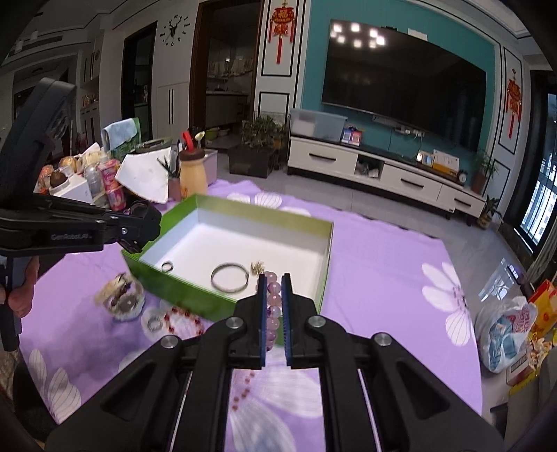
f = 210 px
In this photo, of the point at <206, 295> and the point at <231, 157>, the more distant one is the point at <231, 157>.
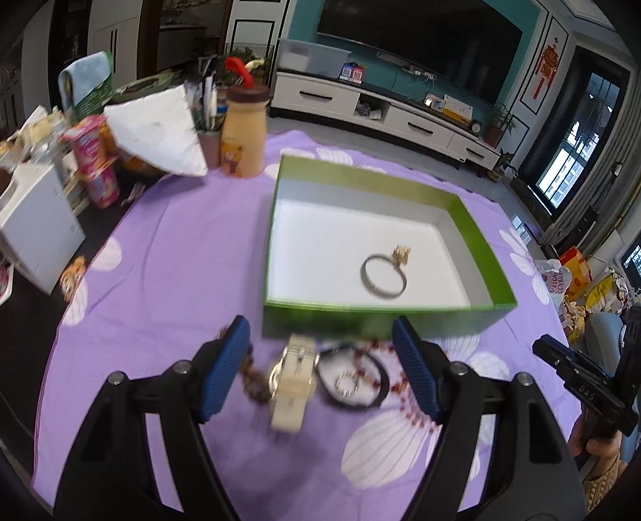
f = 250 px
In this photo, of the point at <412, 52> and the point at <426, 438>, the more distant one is the point at <412, 52>.
